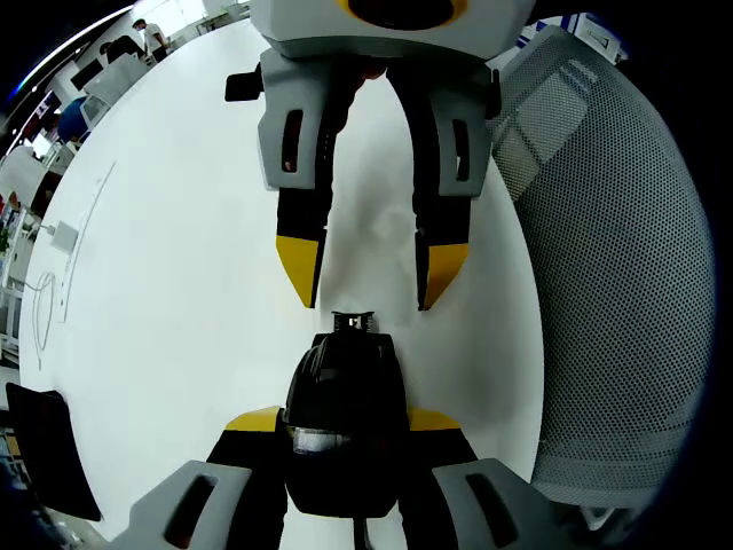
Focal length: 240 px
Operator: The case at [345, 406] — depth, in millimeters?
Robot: 74 mm
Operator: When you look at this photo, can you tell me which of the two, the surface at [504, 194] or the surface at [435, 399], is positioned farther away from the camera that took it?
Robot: The surface at [504, 194]
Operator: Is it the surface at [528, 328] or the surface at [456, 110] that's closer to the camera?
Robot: The surface at [456, 110]
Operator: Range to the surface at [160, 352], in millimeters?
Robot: 153 mm
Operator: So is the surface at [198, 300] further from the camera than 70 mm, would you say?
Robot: Yes
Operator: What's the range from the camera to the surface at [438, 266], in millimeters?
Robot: 115 mm
